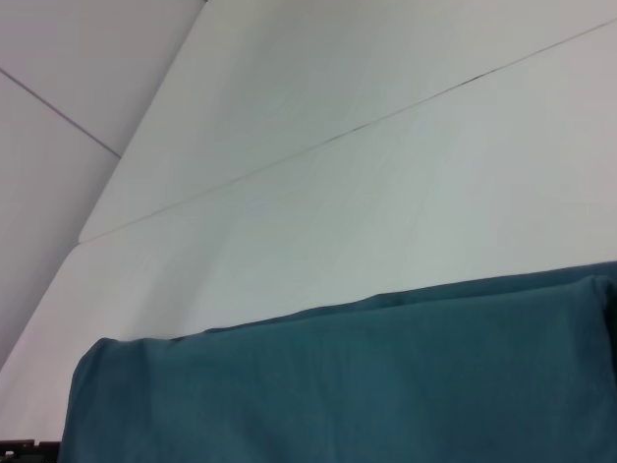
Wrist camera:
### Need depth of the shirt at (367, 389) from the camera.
13 inches.

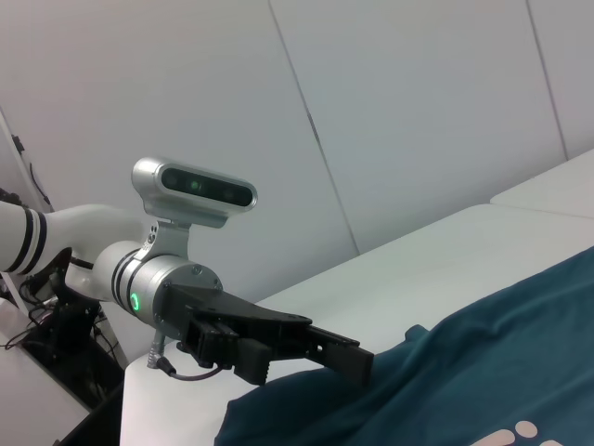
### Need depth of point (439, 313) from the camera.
24 inches.

